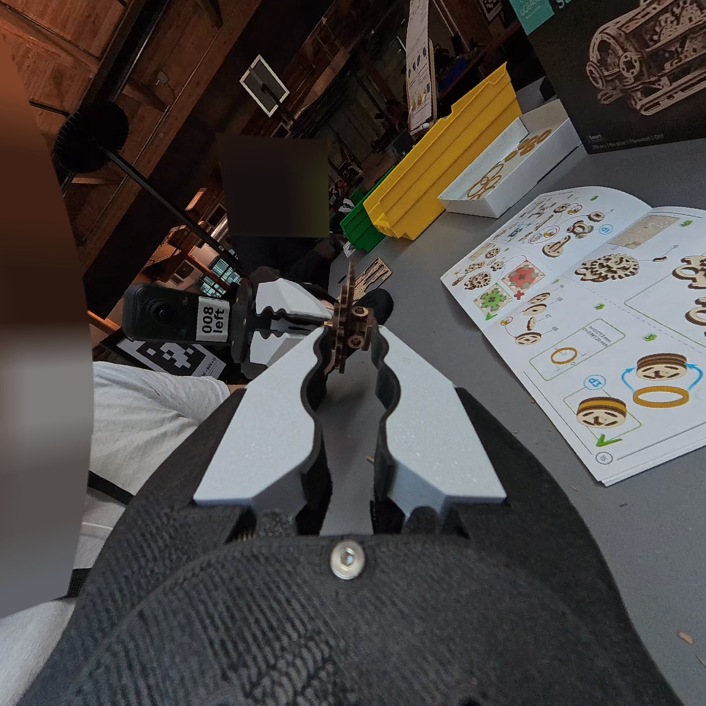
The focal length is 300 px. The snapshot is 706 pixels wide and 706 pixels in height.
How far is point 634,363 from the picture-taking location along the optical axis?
15.8 centimetres

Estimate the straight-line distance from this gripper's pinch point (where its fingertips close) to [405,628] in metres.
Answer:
0.12

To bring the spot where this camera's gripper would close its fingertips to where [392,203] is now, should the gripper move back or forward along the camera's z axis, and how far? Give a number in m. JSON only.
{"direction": "forward", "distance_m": 0.383}

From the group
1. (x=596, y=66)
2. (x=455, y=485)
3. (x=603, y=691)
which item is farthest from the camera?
(x=596, y=66)

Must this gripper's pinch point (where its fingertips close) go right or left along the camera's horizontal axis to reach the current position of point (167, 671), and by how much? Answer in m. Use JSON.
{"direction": "left", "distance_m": 0.023}

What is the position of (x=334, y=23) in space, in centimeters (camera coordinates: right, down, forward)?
(-29.2, -528.7, 475.1)

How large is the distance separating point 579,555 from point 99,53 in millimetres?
4987

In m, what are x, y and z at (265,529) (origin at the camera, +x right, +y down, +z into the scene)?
(-0.017, 0.034, 0.058)

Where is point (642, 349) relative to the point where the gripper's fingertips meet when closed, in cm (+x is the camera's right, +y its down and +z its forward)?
(15.8, 1.1, 0.6)

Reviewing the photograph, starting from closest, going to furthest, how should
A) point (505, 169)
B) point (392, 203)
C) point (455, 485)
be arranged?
point (455, 485) → point (505, 169) → point (392, 203)

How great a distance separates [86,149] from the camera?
145.3 centimetres

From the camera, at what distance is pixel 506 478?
6.7 cm

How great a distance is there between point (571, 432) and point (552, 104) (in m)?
0.49

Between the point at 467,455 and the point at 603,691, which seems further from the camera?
the point at 467,455

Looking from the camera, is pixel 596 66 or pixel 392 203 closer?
pixel 596 66

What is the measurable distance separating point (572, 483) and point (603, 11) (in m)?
0.32

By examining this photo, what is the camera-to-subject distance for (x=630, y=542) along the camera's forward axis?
11.9 cm

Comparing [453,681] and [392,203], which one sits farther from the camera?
[392,203]

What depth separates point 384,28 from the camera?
491.7 centimetres

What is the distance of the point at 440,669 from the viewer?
0.04 meters

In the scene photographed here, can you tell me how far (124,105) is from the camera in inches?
145.25

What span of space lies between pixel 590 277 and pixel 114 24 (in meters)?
4.84

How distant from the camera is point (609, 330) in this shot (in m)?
0.18

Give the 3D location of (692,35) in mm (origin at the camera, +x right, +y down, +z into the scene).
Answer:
(209, -196, 183)

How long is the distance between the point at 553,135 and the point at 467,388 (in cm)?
32.8

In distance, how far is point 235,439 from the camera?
7.7 centimetres

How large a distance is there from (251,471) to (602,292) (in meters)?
0.24
